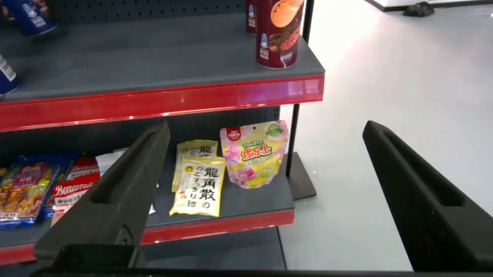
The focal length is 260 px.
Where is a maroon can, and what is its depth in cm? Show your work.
Position in the image: (280, 14)
Opposite edges: (256, 34), (300, 34)
Size in the image = 300 − 256 = 44 px
Actual size ≈ 6.2 cm
Depth = focal length × actual size / size in the image = 260 × 6.2 / 44 = 36.6 cm
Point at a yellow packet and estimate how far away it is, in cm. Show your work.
Position in the image: (197, 196)
Opposite edges: (179, 184), (221, 189)
Size in the image = √((221 − 179)² + (189 − 184)²) = 42 px
Actual size ≈ 12.1 cm
Depth = focal length × actual size / size in the image = 260 × 12.1 / 42 = 74.9 cm
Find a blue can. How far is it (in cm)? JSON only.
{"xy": [35, 11], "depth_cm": 43.9}
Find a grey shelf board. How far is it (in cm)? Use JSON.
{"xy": [177, 52], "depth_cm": 44.5}
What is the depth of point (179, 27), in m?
0.537
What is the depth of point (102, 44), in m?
0.485
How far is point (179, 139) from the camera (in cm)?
85.6
